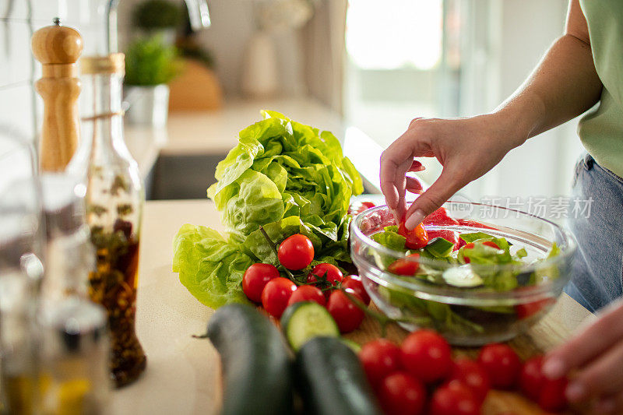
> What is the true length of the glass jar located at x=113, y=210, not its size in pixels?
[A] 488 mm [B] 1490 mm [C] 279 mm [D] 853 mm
[C] 279 mm
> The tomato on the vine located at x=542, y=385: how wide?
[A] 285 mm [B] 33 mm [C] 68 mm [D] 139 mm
[B] 33 mm
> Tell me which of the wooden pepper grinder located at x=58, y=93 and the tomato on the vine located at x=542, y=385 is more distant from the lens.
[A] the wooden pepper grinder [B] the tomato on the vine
[A] the wooden pepper grinder
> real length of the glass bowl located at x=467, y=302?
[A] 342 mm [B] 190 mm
[B] 190 mm
